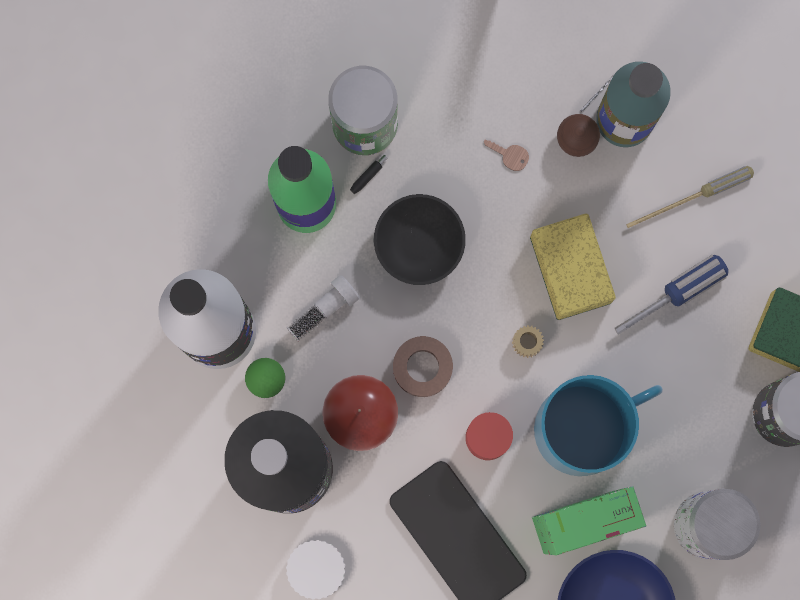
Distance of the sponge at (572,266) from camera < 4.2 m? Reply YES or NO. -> YES
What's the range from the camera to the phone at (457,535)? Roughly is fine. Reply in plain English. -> Roughly 2.1 m.
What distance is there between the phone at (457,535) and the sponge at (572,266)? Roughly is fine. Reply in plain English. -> Approximately 0.3 m.
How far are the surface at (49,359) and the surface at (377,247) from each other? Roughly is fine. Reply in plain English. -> Looks like 0.3 m.
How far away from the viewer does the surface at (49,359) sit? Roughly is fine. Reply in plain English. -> Looks like 2.1 m.
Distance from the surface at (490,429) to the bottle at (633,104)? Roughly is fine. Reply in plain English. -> I get 0.3 m.
